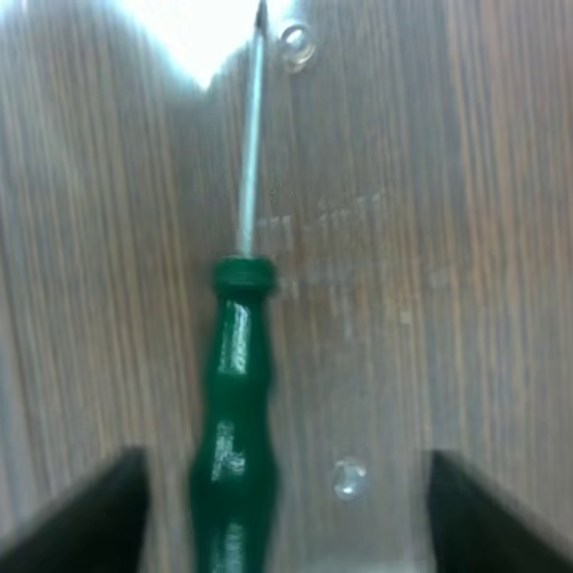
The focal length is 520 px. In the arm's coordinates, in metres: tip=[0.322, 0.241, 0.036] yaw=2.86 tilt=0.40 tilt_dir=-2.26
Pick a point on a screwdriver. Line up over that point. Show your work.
Screwdriver: at (234, 468)
Where the gripper would land: (264, 414)
Error right in the image ≈ -0.008 m
Error up in the image ≈ -0.012 m
Image right, in the arm's axes = (cos(yaw), sin(yaw)) = (cos(2.86), sin(2.86)) = (-0.961, 0.278)
Image up, in the arm's axes = (-sin(yaw), cos(yaw)) = (-0.278, -0.961)
Move = error right × image right + error up × image up = -0.008 × (-0.961, 0.278) + (-0.012) × (-0.278, -0.961) = (0.011, 0.009) m
New position = tip + move = (0.322, 0.241) + (0.011, 0.009) = (0.333, 0.250) m
Length of the move = √(0.011² + 0.009²) = 0.014 m
Already lined up (within 0.02 m)? 0.014 < 0.02, so yes
